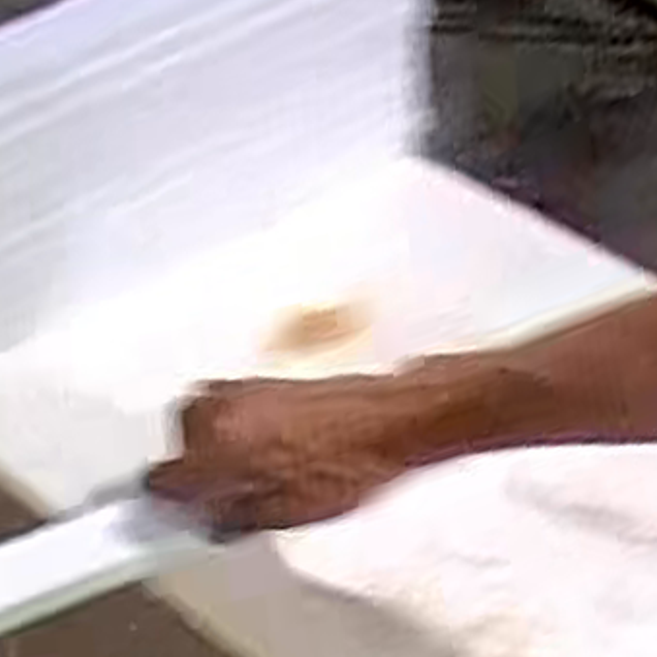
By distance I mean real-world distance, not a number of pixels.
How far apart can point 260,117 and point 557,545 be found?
1.057 feet

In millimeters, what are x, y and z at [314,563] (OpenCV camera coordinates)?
(-7, 124, 768)

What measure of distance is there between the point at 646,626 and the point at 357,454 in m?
0.198

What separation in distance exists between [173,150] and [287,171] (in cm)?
9.8

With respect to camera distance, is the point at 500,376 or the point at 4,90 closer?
the point at 500,376

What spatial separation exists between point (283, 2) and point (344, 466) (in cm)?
33.1

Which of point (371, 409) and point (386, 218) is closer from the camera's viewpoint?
point (371, 409)

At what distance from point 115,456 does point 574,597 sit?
35.9cm

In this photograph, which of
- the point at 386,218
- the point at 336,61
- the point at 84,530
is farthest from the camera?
the point at 386,218

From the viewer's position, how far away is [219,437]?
720 millimetres

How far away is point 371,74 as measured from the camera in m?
0.956

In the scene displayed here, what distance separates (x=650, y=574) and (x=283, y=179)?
354mm

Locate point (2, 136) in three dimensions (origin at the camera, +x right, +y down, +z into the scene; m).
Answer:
(-0.179, -0.105, 0.809)

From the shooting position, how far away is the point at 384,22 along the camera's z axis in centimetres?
93.7

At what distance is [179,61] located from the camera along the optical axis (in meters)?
0.856

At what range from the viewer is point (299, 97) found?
92.1cm

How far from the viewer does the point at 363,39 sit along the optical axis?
0.931 metres

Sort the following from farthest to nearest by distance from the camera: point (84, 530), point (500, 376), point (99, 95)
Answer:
point (99, 95), point (84, 530), point (500, 376)

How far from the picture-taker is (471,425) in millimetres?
642

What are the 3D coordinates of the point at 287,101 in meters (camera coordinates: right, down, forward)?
(-0.025, -0.139, 0.918)

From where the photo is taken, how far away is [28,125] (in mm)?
817

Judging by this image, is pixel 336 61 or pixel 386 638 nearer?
pixel 386 638

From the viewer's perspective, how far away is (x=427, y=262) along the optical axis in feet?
3.586
